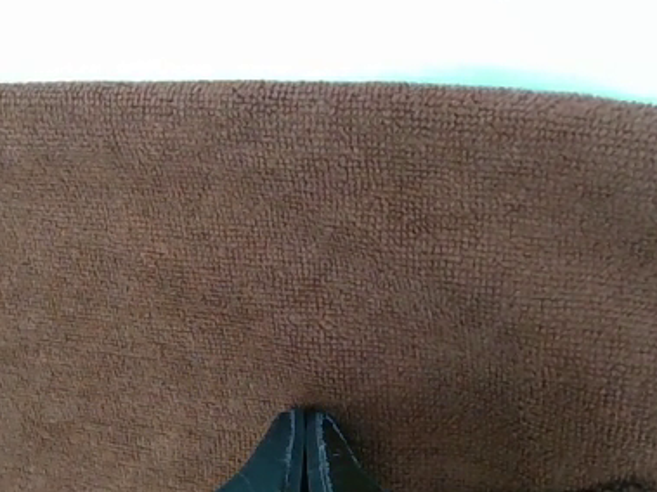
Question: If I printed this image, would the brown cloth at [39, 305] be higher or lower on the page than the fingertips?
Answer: In the image, the brown cloth at [39, 305] appears higher than the fingertips.

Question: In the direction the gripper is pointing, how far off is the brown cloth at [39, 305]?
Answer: That'd be 1.0 inches.

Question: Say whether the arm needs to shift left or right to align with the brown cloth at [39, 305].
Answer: Left.

